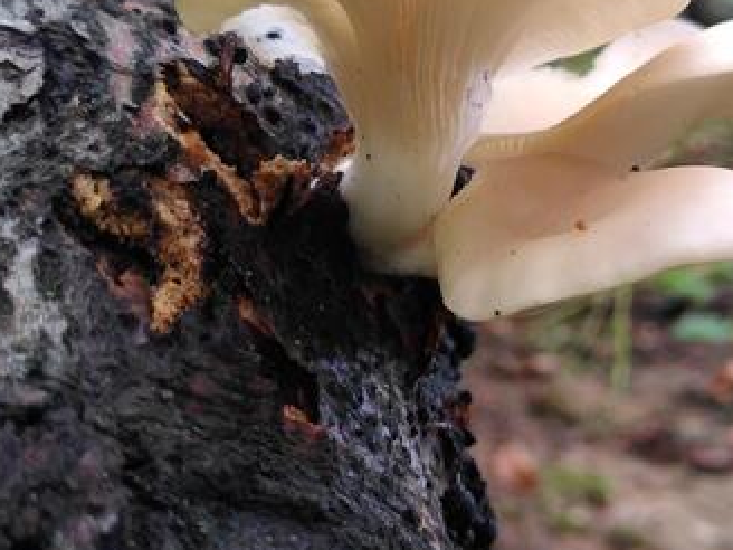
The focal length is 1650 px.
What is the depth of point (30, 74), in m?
0.242
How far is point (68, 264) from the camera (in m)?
0.225
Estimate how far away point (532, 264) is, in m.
0.240
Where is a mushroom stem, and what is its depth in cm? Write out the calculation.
Pixel: (396, 206)
Endpoints: (387, 148), (403, 273)
Apparent span = sqrt((403 - 387)^2 + (273 - 148)^2) = 126 px
Actual span: about 1.9 cm
Distance = focal length * actual span / apparent span = 1650 * 1.9 / 126 = 24.9 cm
